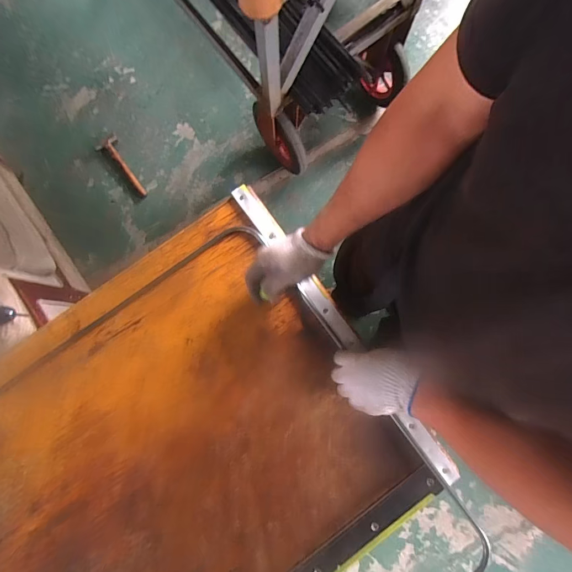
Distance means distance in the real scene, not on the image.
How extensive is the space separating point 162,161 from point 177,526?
137.7 centimetres

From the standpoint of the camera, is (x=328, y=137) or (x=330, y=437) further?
(x=328, y=137)

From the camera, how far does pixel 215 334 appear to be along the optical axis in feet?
2.065

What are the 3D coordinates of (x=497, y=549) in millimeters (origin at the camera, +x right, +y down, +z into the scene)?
(785, 978, 1277)

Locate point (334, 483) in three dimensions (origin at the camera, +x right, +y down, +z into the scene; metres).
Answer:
(0.085, 0.343, 0.598)

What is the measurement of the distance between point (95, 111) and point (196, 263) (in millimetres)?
1385

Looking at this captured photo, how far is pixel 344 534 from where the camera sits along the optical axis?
0.578 meters

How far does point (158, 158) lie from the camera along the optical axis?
151.5cm

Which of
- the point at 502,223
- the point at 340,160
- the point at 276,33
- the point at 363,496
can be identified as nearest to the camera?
the point at 502,223

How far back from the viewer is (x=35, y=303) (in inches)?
39.74

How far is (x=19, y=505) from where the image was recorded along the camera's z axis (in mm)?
597

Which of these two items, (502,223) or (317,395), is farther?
(317,395)

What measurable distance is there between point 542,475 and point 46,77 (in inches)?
86.73

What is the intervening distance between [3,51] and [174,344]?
1.845 meters

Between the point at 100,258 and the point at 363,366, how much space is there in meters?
1.304

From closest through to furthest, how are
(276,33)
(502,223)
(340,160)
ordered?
(502,223) → (276,33) → (340,160)

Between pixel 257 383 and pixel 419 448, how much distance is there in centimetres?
30.1

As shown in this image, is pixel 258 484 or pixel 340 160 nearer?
pixel 258 484

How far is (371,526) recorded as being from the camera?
0.576 meters

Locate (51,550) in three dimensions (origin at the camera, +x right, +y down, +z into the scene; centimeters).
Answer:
(-39.9, 45.0, 58.3)

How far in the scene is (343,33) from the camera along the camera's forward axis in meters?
1.074

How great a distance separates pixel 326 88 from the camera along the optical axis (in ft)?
3.543

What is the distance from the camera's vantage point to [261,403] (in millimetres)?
618
